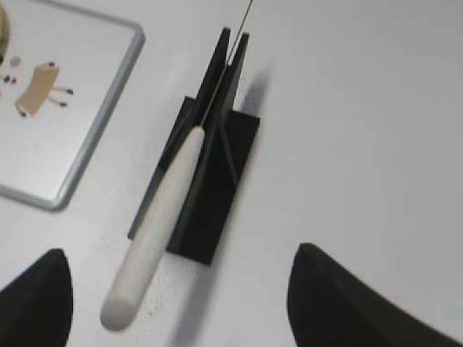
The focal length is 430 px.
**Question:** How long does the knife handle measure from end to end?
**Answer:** about 13.0cm

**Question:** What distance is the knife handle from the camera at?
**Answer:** about 23.6cm

